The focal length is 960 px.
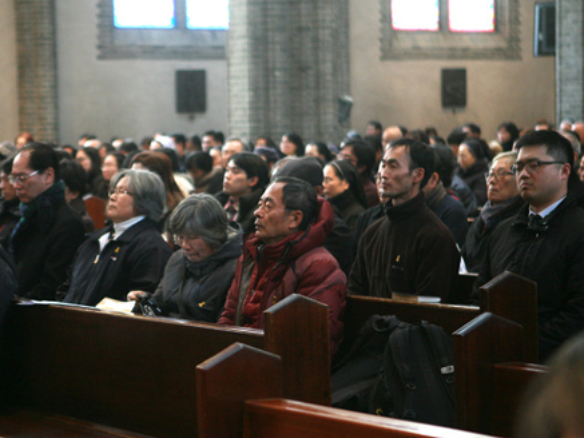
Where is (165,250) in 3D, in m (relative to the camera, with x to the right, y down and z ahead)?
(-0.70, 0.17, 5.28)

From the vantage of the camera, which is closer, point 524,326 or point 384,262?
point 524,326

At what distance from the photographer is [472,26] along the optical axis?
77.5 ft

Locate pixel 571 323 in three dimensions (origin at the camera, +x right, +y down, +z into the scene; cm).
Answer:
(116, 43, 402)

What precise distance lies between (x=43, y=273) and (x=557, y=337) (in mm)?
3166

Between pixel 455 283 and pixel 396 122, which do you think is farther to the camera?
pixel 396 122

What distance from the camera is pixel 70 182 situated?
729 centimetres

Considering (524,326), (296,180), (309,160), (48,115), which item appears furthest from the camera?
(48,115)

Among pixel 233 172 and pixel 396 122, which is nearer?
pixel 233 172

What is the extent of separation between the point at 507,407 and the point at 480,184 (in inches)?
275

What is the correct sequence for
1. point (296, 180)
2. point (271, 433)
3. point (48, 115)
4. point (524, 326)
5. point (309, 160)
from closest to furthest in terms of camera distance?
point (271, 433)
point (524, 326)
point (296, 180)
point (309, 160)
point (48, 115)

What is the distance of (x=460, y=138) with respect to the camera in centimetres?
1431

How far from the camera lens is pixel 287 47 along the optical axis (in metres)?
14.9

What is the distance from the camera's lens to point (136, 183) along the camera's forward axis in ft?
17.6

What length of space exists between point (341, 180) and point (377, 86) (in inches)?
644

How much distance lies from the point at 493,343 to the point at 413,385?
1.60 feet

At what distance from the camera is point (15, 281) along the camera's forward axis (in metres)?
4.54

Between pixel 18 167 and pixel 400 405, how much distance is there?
3.34 m

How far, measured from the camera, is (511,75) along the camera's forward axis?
23.8 m

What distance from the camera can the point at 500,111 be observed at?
23.7 metres

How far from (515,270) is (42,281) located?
115 inches

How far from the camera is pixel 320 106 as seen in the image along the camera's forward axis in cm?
1567

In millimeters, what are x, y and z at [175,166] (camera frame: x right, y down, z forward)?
(-1172, -532, 9675)
